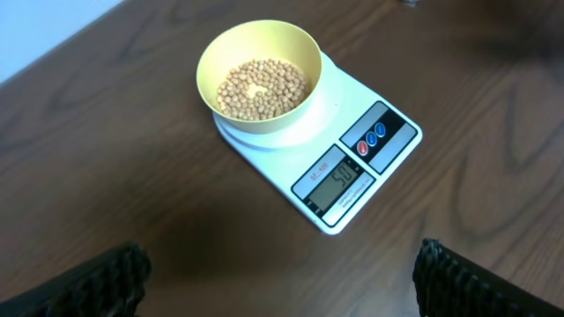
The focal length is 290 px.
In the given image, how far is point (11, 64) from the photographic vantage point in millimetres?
393

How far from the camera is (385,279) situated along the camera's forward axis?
255 mm

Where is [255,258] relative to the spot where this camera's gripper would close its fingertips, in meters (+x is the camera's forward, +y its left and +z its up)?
(0.176, 0.027, -0.061)

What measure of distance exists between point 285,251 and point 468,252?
0.555ft

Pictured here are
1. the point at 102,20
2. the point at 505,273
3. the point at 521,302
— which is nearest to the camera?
the point at 521,302

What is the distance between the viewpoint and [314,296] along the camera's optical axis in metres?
0.253

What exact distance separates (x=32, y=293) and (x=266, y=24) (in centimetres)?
29.2

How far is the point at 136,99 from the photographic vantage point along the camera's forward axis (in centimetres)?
36.8

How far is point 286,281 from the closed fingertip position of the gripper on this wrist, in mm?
182

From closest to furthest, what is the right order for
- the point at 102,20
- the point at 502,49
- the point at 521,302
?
the point at 521,302 → the point at 502,49 → the point at 102,20

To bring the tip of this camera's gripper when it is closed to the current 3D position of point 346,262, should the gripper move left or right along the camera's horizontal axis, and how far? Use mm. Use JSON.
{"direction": "right", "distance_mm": 59}

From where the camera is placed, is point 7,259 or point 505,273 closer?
point 505,273

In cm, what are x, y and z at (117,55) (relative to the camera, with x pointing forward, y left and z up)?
(40.7, 23.9, 14.8)

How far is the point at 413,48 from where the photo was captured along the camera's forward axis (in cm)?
37.1

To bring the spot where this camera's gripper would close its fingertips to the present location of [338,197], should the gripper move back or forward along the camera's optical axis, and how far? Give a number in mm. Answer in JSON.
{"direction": "forward", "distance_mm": 180}

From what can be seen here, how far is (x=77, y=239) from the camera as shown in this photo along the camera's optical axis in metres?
0.292

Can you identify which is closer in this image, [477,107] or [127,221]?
[127,221]

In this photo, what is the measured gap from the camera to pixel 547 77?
33.6 centimetres

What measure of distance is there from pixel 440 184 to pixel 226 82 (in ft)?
0.806

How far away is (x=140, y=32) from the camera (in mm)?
426

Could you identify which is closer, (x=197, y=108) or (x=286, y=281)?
(x=286, y=281)

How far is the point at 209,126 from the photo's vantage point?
0.339 metres

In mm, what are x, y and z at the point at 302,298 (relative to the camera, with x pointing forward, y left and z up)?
(253, -16, -125)

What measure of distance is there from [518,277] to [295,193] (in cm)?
21.0

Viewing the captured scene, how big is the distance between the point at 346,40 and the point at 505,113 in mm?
209

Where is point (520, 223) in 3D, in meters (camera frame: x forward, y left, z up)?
(0.269, -0.224, -0.061)

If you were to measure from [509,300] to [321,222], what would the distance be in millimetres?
207
